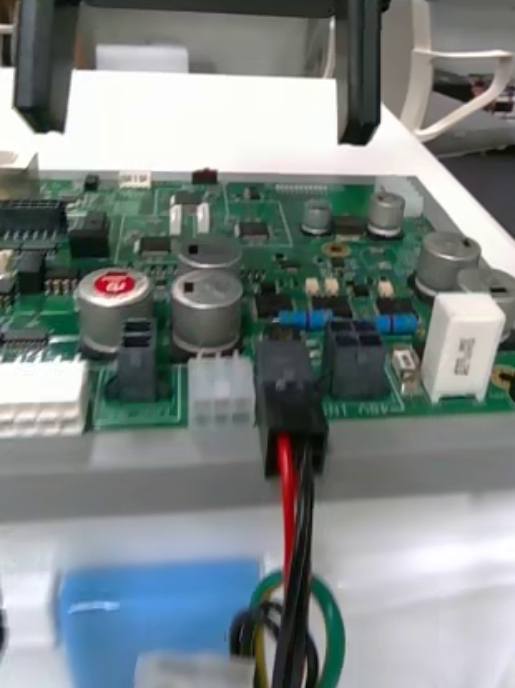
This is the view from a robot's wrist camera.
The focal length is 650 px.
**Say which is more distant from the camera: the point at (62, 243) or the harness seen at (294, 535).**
point at (62, 243)

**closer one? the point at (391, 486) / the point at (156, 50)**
point at (391, 486)

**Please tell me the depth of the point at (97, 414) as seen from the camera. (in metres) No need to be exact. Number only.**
0.15

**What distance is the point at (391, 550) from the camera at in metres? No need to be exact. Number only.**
0.18

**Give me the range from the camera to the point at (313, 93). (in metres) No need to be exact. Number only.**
0.96

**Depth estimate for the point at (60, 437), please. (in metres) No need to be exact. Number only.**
0.14

